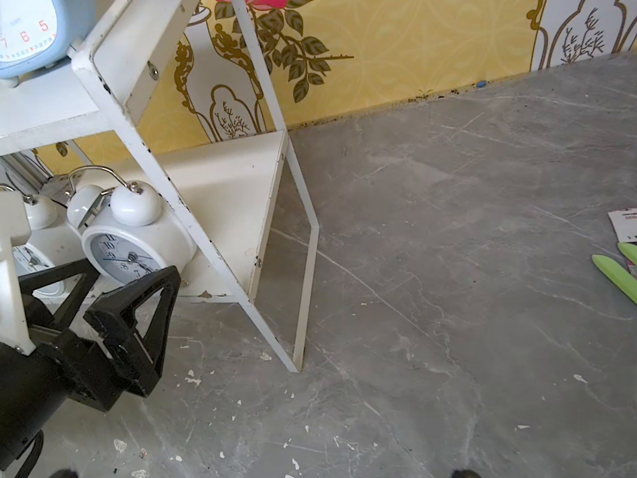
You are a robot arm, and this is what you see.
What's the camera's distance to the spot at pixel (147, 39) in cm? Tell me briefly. 21.3cm.
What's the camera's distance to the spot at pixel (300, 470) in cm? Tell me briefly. 37.2cm.
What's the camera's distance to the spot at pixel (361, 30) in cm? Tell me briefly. 63.2cm.
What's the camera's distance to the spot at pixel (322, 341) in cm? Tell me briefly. 45.1cm.
